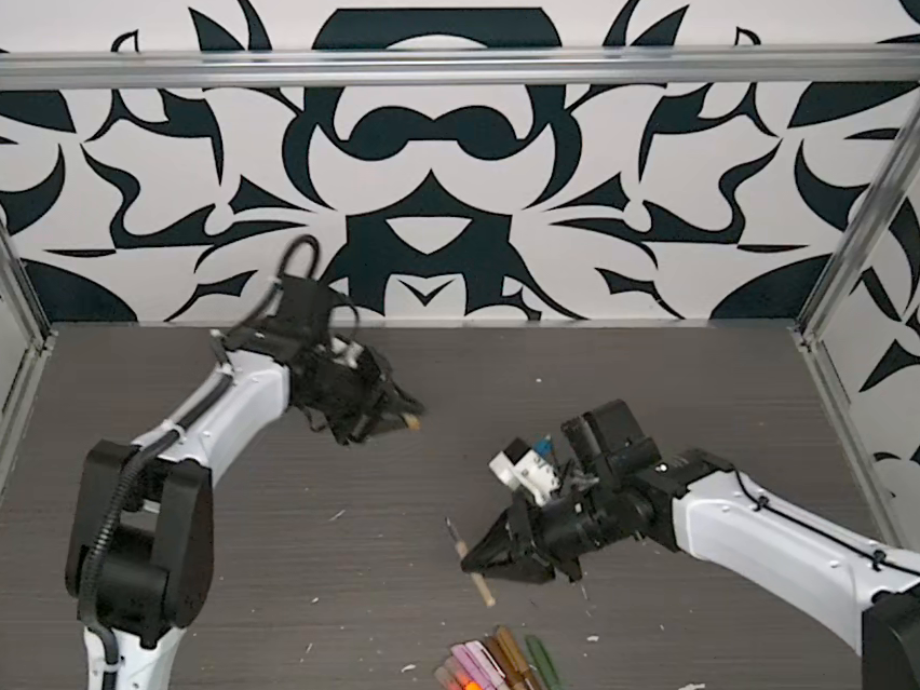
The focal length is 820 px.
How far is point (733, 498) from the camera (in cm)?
61.3
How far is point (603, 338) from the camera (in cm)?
124.3
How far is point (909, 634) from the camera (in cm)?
45.9
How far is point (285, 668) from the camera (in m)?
0.900
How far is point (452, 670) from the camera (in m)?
0.889
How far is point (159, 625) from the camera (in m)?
0.588
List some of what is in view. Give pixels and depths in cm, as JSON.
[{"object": "brown pen", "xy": [489, 643], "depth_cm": 90.9}, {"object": "dark tan pen", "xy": [510, 646], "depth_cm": 90.5}]
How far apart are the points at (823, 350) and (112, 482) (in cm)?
111.0
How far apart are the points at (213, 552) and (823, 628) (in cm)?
43.4
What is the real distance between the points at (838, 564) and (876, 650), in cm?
6.3
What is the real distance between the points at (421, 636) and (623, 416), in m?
0.361
